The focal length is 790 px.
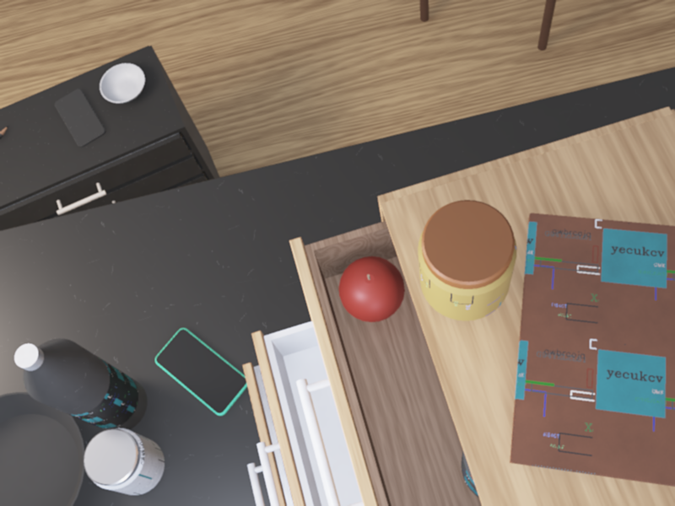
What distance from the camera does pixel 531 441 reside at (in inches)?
26.90

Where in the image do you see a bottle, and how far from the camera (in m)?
(81, 384), 1.032 m

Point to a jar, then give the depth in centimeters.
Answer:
(467, 260), 65.8 centimeters

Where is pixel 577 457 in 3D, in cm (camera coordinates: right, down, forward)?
(20.4, 17.4, 67.4)

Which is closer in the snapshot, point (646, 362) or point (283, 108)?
point (646, 362)

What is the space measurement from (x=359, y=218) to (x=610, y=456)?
2.376 ft

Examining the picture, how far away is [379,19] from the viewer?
8.329 ft

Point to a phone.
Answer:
[202,371]

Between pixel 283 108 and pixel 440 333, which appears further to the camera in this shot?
pixel 283 108

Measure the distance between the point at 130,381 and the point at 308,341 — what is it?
0.307 metres

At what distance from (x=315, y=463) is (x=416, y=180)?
52.2cm

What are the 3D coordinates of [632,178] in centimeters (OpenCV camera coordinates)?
(28.8, -7.3, 77.3)

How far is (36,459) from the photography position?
48.72 inches

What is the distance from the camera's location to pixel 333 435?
1069mm

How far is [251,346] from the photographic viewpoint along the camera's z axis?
1.268m

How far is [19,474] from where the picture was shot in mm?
1232

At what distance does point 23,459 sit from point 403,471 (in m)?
0.714

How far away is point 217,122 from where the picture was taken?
97.13 inches

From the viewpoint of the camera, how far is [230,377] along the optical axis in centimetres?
124.5

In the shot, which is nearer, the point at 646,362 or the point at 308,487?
the point at 646,362
